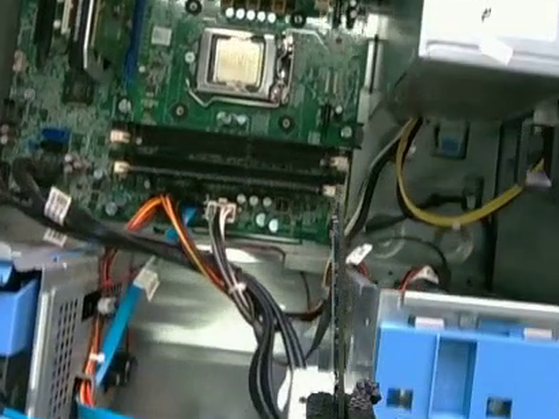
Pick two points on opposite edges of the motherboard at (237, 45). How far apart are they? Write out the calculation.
Real size ≈ 25.0 cm
Edges: (20, 19), (371, 62)
Apparent size = √((371 − 20)² + (62 − 19)²) = 354 px
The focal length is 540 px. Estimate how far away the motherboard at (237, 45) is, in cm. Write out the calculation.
Distance = focal length × real size / apparent size = 540 × 25.0 / 354 = 38.1 cm
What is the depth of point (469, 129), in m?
0.398
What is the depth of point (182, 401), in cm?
39.2
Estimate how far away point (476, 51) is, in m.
0.244
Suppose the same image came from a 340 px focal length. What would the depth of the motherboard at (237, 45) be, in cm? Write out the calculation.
Distance = focal length × real size / apparent size = 340 × 25.0 / 354 = 24.0 cm
